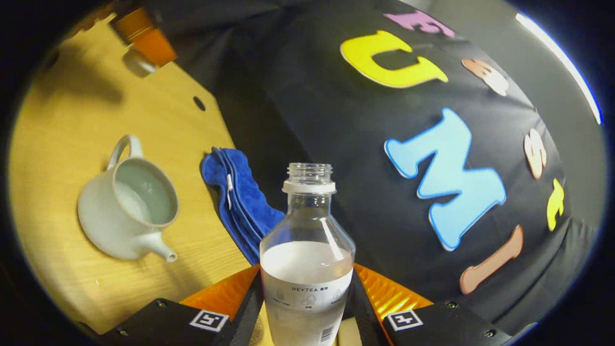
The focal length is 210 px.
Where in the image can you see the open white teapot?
(126, 207)

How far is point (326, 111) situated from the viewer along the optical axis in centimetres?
55.0

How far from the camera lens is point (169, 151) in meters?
0.284

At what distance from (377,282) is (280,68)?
0.741 m

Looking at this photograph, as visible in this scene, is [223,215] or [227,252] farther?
[223,215]

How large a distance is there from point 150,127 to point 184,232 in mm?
225

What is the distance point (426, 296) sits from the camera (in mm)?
375

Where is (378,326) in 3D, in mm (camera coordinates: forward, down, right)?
(60, 78, 33)

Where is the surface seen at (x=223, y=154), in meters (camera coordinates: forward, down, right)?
(0.394, -0.045, -0.176)

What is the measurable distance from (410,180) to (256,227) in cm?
38.8

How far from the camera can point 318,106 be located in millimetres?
557

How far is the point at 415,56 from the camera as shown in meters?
0.556

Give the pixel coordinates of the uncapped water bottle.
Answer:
[306,264]

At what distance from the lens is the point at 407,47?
57.1 centimetres

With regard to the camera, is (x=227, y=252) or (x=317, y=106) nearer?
(x=227, y=252)

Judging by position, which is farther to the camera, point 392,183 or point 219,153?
point 392,183

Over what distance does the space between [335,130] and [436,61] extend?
0.570 m

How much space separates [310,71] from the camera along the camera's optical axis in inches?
23.50

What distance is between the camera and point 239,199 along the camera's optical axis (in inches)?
12.91
